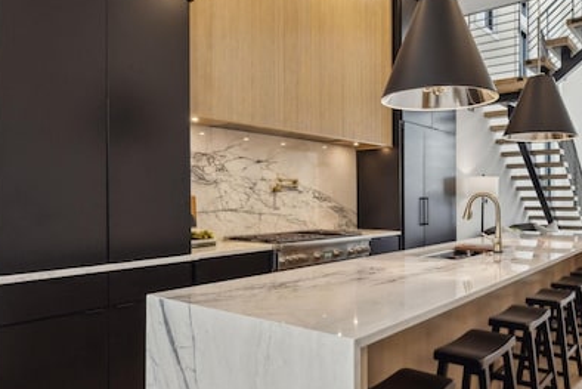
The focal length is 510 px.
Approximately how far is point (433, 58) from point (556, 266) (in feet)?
8.27

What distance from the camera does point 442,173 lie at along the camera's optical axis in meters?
5.67

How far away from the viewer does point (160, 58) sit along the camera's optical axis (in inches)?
121

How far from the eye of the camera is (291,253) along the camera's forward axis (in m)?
3.71

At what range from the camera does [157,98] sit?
3.07 m

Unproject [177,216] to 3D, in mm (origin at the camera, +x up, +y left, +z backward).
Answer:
(-134, 662, -3173)

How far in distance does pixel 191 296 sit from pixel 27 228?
3.84 feet

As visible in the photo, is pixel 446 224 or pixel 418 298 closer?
pixel 418 298

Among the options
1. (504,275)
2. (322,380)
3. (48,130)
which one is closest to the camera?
(322,380)

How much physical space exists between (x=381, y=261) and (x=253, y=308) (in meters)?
1.21

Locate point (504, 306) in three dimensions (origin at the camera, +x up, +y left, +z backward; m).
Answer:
(-0.69, -1.32, -3.00)

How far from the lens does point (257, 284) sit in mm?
2039

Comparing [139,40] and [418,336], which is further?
[139,40]

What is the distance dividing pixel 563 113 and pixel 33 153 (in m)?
3.19

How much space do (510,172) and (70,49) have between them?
7.80 m

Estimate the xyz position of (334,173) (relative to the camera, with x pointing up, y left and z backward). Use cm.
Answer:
(21, -45, -518)

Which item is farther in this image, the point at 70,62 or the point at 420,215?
the point at 420,215

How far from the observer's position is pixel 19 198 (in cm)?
255

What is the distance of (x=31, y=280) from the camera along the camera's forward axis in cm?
256

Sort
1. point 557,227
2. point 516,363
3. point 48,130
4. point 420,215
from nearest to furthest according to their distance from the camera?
point 48,130
point 516,363
point 420,215
point 557,227

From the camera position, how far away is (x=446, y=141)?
578cm

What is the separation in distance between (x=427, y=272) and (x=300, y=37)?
2.56m

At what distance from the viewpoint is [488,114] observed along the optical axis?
25.0 feet
